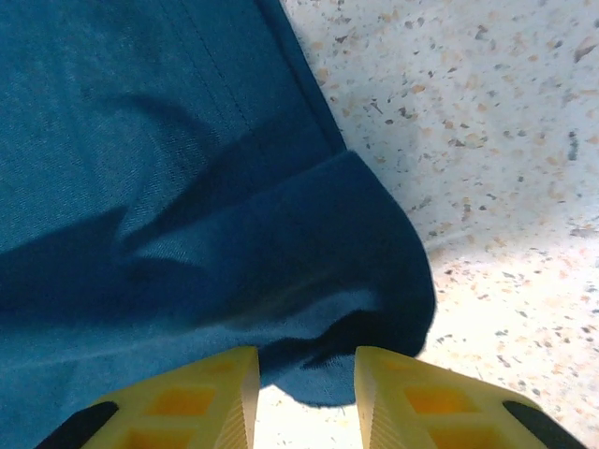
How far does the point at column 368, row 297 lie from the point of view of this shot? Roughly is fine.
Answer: 11 cm
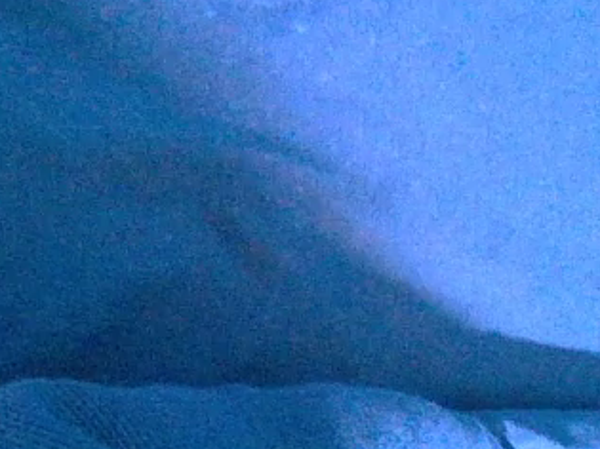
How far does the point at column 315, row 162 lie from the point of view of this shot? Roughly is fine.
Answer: 24 cm
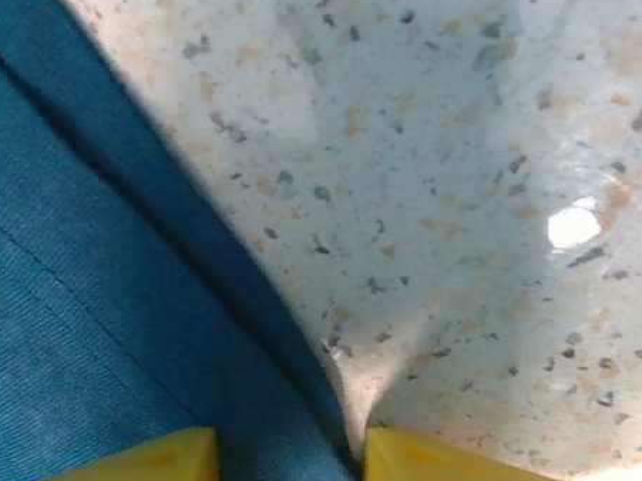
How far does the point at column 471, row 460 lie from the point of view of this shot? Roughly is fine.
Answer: 8 cm
